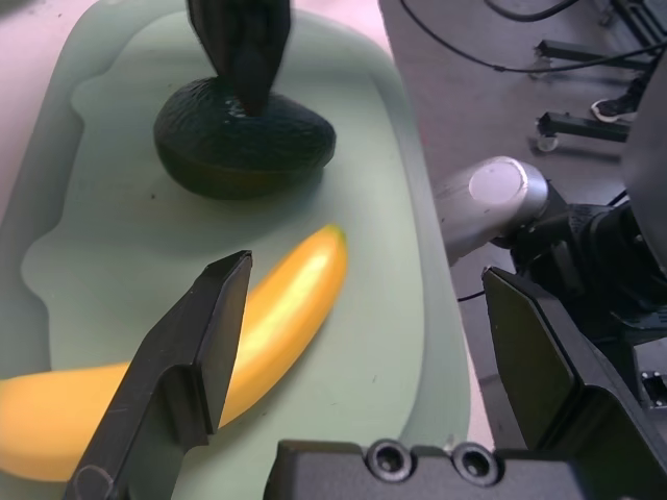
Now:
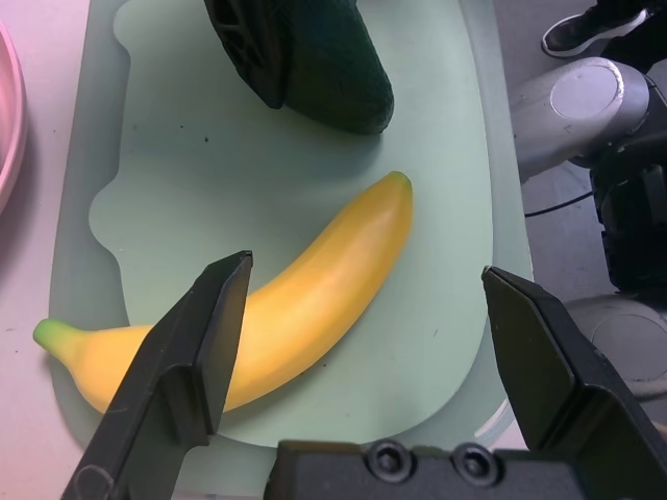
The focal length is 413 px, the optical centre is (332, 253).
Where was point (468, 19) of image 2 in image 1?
[391, 110]
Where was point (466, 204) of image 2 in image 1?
[398, 257]
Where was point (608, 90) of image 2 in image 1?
[514, 181]
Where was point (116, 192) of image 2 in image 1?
[54, 241]
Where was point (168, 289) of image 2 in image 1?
[100, 336]
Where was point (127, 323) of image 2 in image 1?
[49, 373]
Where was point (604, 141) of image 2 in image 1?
[518, 223]
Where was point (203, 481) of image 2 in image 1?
out of view
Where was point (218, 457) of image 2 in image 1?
out of view
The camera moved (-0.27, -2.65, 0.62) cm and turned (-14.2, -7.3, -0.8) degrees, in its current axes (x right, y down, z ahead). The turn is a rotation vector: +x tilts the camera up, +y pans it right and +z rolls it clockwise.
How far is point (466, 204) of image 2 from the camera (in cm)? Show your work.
Same point in image 1: (398, 257)
Lens distortion: small
With the camera's turn undone = (398, 257) rotated by (14.2, 7.3, 0.8) degrees = (457, 153)
Parallax in y = 153 - 204 = -51 px
Pixels from centre = 153 - 253 = -100 px
Depth = (focal length * move down - pixels from centre * move ahead) / parallax = (413 * (-2.65) - (-100) * 0.62) / (-51) = (-1094.45 - (-62)) / (-51) = -1032.45 / (-51) = 20.2 cm
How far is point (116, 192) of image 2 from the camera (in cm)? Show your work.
Same point in image 1: (54, 241)
Lens distortion: small
With the camera's turn undone = (54, 241) rotated by (14.2, 7.3, 0.8) degrees = (117, 137)
Parallax in y = 137 - 192 = -55 px
Pixels from centre = 137 - 253 = -116 px
Depth = (focal length * move down - pixels from centre * move ahead) / parallax = (413 * (-2.65) - (-116) * 0.62) / (-55) = (-1094.45 - (-71.92)) / (-55) = -1022.53 / (-55) = 18.6 cm
